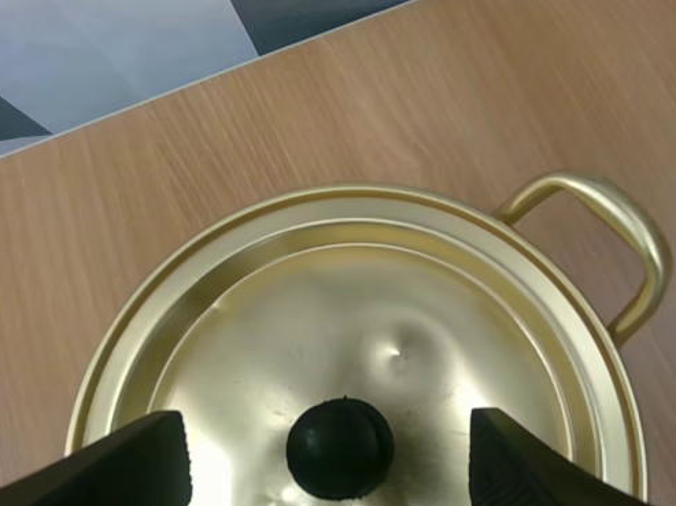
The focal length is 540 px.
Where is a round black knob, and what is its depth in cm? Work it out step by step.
Position in the image: (340, 447)
Opposite edges: (340, 398), (340, 501)
Apparent size = 501 - 398 = 103 px
Actual size ≈ 2.6 cm
Distance from the camera = focal length × actual size / apparent size = 540 × 2.6 / 103 = 13.6 cm
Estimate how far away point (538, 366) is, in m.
0.165
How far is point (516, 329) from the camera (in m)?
0.169
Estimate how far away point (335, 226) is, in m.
0.176
